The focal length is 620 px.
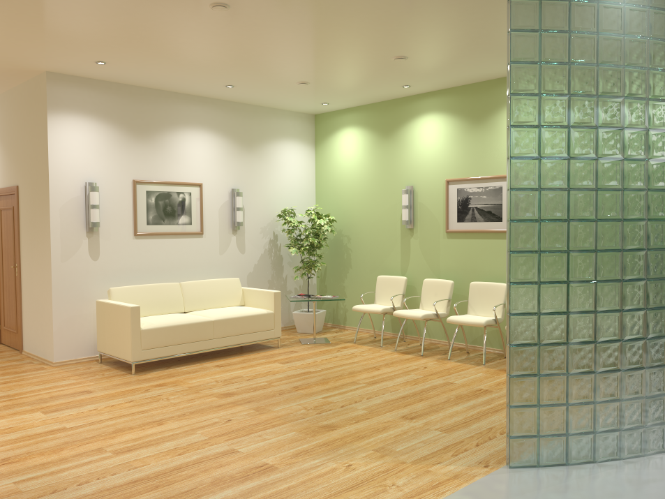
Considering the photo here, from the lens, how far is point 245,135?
29.2 ft

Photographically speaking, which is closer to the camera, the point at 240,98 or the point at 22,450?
the point at 22,450

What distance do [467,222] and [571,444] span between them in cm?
416

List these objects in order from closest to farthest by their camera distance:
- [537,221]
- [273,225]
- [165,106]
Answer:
[537,221] < [165,106] < [273,225]

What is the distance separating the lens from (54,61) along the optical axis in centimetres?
660

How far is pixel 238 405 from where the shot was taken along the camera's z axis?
5.49 m

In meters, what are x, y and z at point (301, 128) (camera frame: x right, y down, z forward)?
(-0.48, -1.89, 9.65)

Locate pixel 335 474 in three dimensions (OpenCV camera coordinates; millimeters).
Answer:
(18, 1431, 3936)

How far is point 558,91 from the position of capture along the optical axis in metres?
3.93

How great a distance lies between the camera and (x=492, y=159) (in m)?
7.57

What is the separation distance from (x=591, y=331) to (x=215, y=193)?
577cm

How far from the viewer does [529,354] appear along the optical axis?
157 inches

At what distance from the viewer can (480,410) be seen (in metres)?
5.27

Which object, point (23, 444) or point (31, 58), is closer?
point (23, 444)

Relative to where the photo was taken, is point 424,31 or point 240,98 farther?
point 240,98

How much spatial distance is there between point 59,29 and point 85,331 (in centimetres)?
349

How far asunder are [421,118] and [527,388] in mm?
5098

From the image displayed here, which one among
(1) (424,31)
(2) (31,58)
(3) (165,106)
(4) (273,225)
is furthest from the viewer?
(4) (273,225)

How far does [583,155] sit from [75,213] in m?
5.65

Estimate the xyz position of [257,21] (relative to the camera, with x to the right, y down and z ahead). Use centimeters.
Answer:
(-64, -197, 535)

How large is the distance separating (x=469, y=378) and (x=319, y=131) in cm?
494

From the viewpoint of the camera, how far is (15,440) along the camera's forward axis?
464 centimetres

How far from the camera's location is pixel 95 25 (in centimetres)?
543
